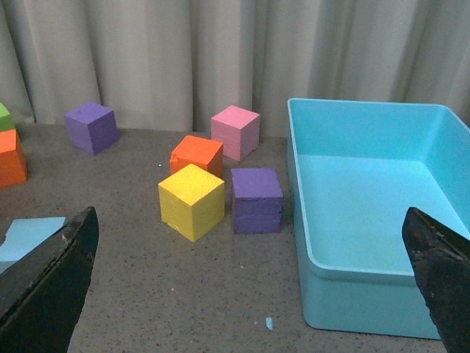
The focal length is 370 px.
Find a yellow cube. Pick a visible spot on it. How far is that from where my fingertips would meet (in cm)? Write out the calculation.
Where the fingertips would meet: pixel (241, 217), depth: about 10.0 cm
Yellow cube: pixel (192, 194), depth: about 44.1 cm
Forward = object depth - fingertip depth = 44.1 - 10.0 = 34.1 cm
Right of the fingertips: about -3.2 cm
Down from the fingertips: about 4.9 cm
Straight-line distance = sqrt(forward^2 + right^2 + down^2) = sqrt(34.1^2 + (-3.2)^2 + 4.9^2) = 34.6 cm
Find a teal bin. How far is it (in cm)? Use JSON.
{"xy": [366, 161], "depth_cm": 60.6}
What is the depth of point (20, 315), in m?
0.067
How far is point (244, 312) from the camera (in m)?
0.376
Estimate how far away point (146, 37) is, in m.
0.610
